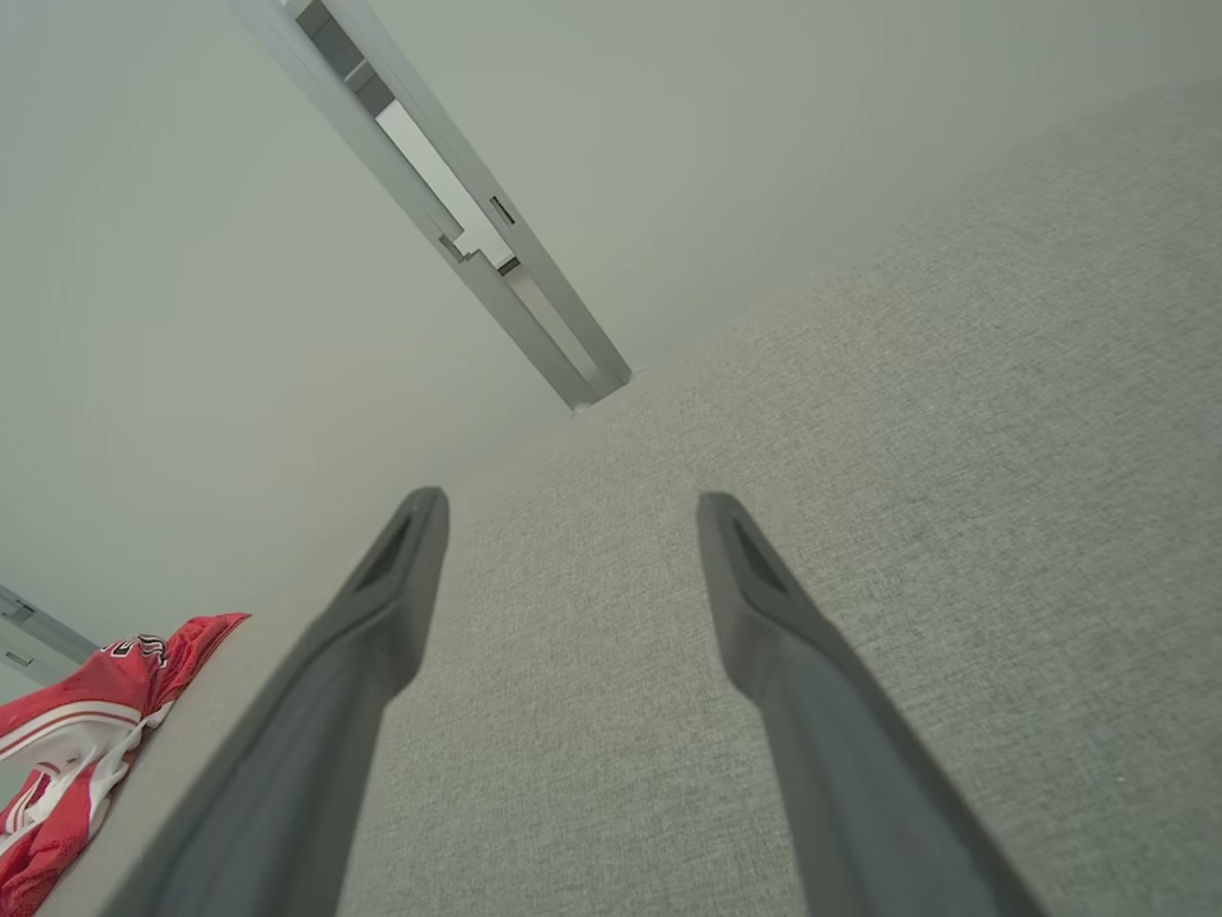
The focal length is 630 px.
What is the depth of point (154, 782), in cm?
48.0
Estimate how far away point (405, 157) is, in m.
0.660
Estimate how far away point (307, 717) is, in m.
0.066
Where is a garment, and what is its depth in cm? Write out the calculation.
Pixel: (65, 730)
Edge pixels: (9, 703), (120, 781)
Span in the image = √((120 − 9)² + (781 − 703)²) = 136 px
True span ≈ 11.0 cm
Depth = focal length × true span / span in the image = 630 × 11.0 / 136 = 51.0 cm
